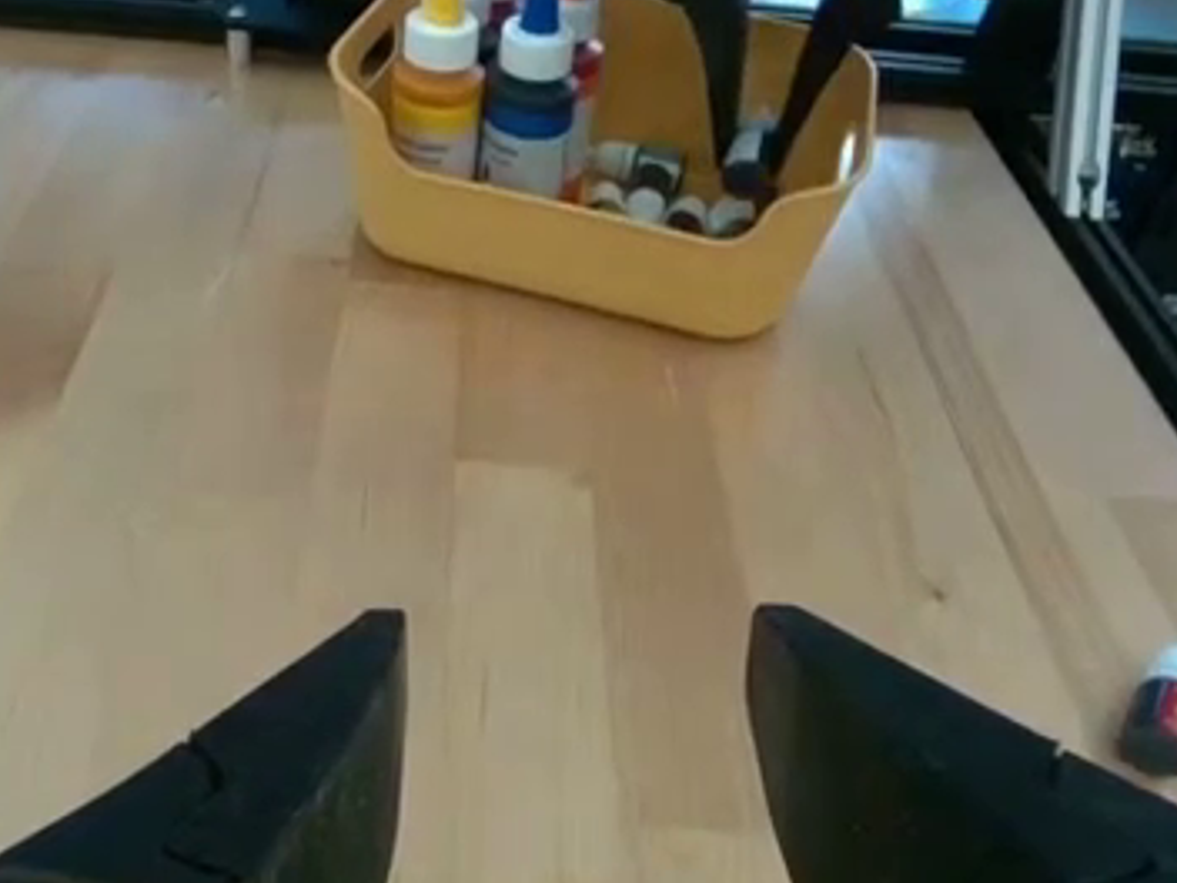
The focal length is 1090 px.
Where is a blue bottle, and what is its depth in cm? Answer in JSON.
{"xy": [529, 102], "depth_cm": 41.0}
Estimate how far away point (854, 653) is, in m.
0.091
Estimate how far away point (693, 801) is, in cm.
29.7
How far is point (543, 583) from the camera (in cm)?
34.5
